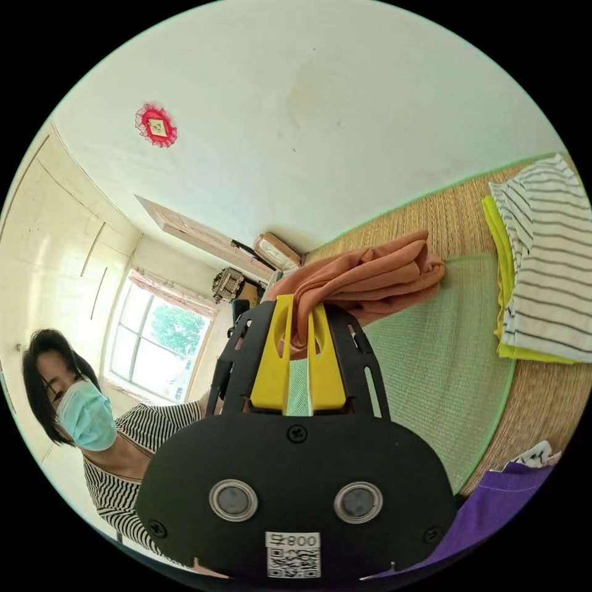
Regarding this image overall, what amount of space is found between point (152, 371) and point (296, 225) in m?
4.092

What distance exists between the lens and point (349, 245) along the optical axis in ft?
2.459

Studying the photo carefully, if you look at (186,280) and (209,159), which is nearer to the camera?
(209,159)

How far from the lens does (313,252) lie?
1.109 m

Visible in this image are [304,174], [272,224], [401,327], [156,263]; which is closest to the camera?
[401,327]

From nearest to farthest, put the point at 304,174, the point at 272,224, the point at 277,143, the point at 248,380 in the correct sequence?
the point at 248,380, the point at 277,143, the point at 304,174, the point at 272,224

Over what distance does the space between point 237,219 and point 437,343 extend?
123.2 centimetres

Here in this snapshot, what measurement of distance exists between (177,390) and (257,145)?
4279mm

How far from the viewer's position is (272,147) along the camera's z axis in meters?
0.468

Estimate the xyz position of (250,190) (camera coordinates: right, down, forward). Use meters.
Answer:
(-0.242, -0.540, 0.751)

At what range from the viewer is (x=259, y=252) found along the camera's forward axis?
1.357 metres

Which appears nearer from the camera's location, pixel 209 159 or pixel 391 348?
pixel 391 348

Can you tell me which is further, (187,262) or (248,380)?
(187,262)

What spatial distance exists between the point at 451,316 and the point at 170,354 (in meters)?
4.104

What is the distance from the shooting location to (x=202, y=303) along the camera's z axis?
9.652 ft

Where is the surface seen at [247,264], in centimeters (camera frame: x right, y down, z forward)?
(-71.7, -47.8, 235.9)

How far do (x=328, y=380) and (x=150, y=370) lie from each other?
4.395 metres

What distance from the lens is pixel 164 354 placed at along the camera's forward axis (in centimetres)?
285.1

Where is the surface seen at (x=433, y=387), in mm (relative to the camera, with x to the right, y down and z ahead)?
(269, 177, 254)

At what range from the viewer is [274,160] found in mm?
528

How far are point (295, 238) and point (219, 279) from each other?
6.590 ft

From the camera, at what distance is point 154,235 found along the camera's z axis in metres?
2.333

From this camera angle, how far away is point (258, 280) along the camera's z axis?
107.78 inches
